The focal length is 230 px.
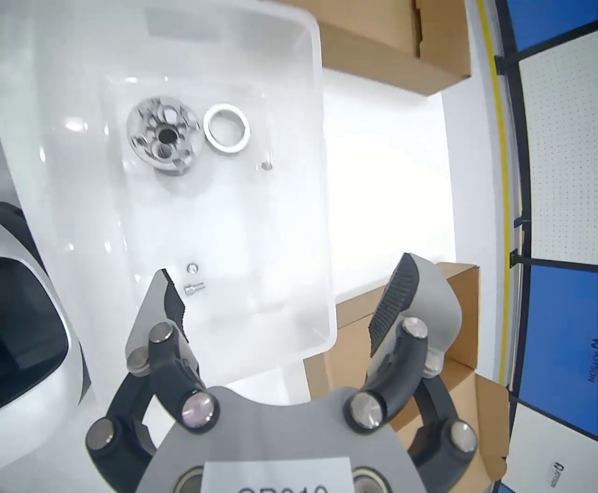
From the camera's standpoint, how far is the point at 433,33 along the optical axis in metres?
0.320

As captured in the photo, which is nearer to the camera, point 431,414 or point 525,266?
point 431,414

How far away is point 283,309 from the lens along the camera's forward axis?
0.287 m

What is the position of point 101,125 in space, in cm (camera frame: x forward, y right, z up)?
(20.3, -17.4, 10.8)

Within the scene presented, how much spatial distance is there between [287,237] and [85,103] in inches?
9.26

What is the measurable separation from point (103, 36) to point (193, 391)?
26.9cm

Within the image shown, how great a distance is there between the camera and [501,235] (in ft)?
4.881

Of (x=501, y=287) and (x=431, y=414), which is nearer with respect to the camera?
(x=431, y=414)

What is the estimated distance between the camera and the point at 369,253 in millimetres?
346

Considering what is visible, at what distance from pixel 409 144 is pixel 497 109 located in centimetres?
164.0

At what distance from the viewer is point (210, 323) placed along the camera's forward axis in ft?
0.850

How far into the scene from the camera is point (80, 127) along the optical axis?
196 millimetres

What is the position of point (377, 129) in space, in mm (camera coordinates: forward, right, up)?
(333, 132, 168)

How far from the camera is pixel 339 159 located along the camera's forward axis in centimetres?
31.1

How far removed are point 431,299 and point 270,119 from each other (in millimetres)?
259

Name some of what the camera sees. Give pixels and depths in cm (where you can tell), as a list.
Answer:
- clear bin [323,223]
- washer [191,268]: 24.7 cm
- bolt [195,289]: 24.7 cm
- flanged hub [164,140]: 18.0 cm
- white ring [226,127]

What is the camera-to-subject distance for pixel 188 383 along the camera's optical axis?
64 mm
